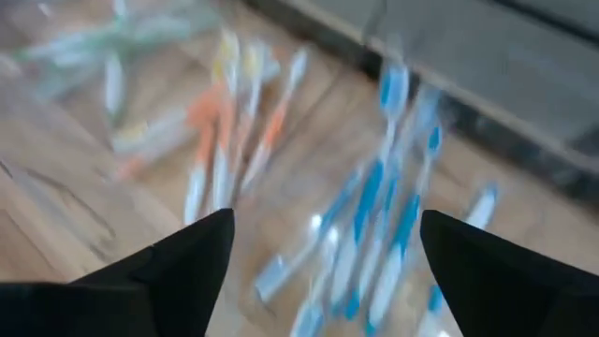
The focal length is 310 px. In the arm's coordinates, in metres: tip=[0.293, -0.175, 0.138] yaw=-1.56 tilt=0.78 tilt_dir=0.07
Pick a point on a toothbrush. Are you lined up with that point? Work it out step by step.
Toothbrush: pixel (258, 162)
Going straight down, the gripper lands at: (322, 268)
Offset right in the picture ≈ -0.055 m
Offset up in the picture ≈ 0.092 m
Picture right, in the arm's axes = (cos(yaw), sin(yaw)) = (cos(-1.56), sin(-1.56)) = (0.011, -1.000)
Picture up, in the arm's axes = (-sin(yaw), cos(yaw)) = (1.000, 0.011)
Move = offset right × picture right + offset up × picture up = -0.055 × (0.011, -1.000) + 0.092 × (1.000, 0.011) = (0.091, 0.056) m
Target = tip + move = (0.293, -0.175) + (0.091, 0.056) = (0.384, -0.119) m
Distance to move = √(0.091² + 0.056²) = 0.107 m
Lined up (within 0.02 m)? 0.107 ≥ 0.02, so no
